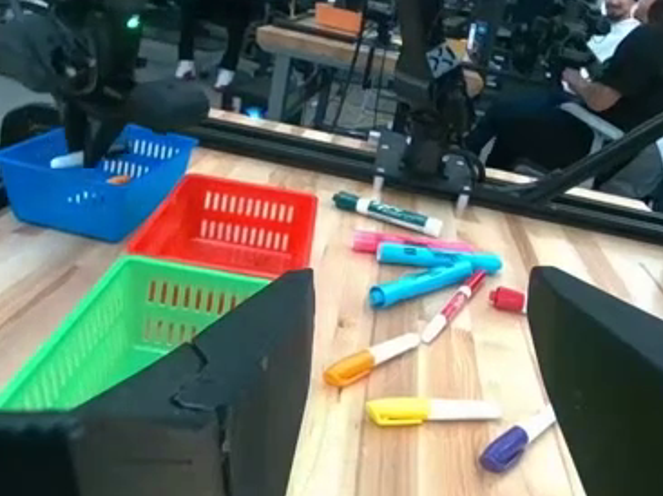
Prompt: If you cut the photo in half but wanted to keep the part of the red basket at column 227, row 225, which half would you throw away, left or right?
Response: Right.

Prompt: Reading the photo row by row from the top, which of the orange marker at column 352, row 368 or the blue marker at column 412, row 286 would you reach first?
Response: The blue marker.

